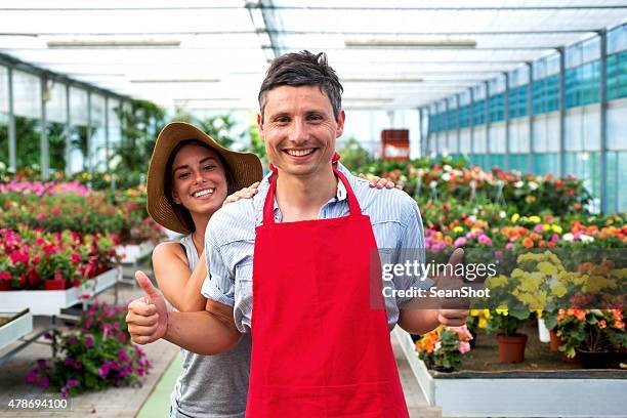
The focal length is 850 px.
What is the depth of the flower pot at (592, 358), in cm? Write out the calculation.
Opposite edges: (578, 359), (612, 360)
Actual size ≈ 15.7 cm
Size in the image = sqrt((612 - 578)^2 + (360 - 359)^2) = 34 px
Distance from the camera = focal length * actual size / size in the image = 850 * 15.7 / 34 = 392.5 cm
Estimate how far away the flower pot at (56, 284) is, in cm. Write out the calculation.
Opposite edges: (44, 284), (66, 284)
Actual size ≈ 13.4 cm
Size in the image = 66 - 44 = 22 px
Distance from the camera = focal length * actual size / size in the image = 850 * 13.4 / 22 = 517.7 cm
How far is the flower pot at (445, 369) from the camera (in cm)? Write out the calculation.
Opposite edges: (432, 367), (455, 369)
Actual size ≈ 10.9 cm
Size in the image = sqrt((455 - 432)^2 + (369 - 367)^2) = 23 px
Distance from the camera = focal length * actual size / size in the image = 850 * 10.9 / 23 = 402.8 cm
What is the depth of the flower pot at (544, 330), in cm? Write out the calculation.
Opposite edges: (542, 318), (545, 343)
Actual size ≈ 13.3 cm
Size in the image = sqrt((545 - 542)^2 + (343 - 318)^2) = 25 px
Distance from the camera = focal length * actual size / size in the image = 850 * 13.3 / 25 = 452.2 cm
